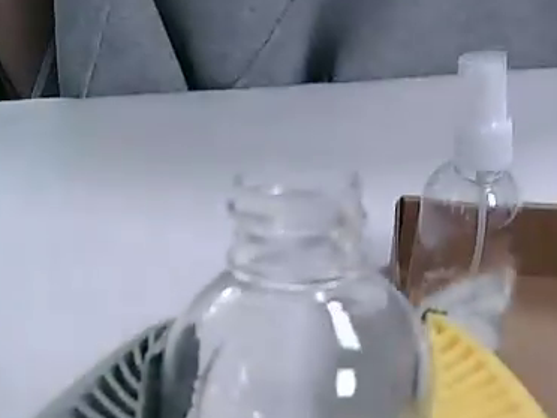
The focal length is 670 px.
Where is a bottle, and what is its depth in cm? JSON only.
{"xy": [463, 258], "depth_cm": 28.8}
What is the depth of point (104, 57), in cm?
48.9
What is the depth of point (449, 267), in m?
0.29
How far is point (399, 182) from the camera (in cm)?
41.0
